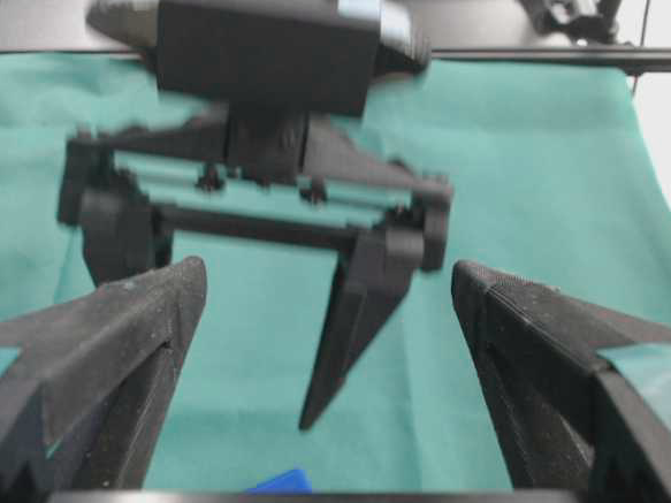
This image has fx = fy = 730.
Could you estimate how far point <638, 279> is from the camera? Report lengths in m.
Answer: 0.530 m
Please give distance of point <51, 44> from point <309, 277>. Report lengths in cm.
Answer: 35.6 cm
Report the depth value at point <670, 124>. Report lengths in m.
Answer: 0.636 m
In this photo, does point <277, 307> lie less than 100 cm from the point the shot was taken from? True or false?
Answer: True
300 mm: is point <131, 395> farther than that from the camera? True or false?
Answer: False
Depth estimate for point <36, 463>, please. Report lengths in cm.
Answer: 8.8 cm
